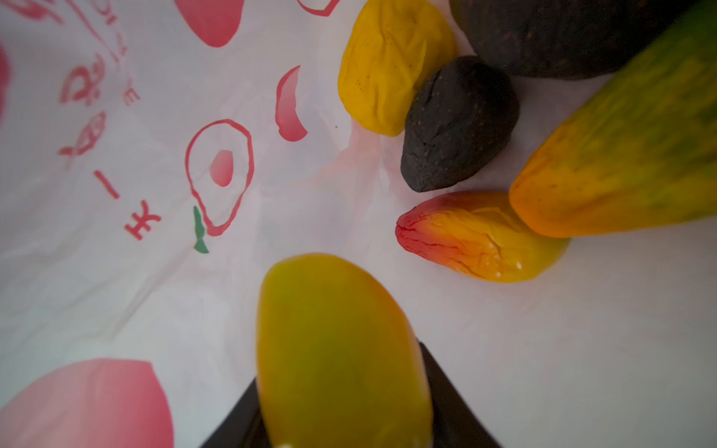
- finger alignment to the green-yellow oblong fruit: 7.6 cm right / 7.0 cm up.
- tool-frame up/down offset to the dark avocado: 6.8 cm up.
- the yellow lemon up/down offset (gripper frame): 9.3 cm up.
- wrist frame vert delta from the tool axis to the red-orange mango: 2.1 cm up.
- the red-orange mango L/R of the gripper: Right.
- fingertips to the dark avocado along approach axis: 6.4 cm.
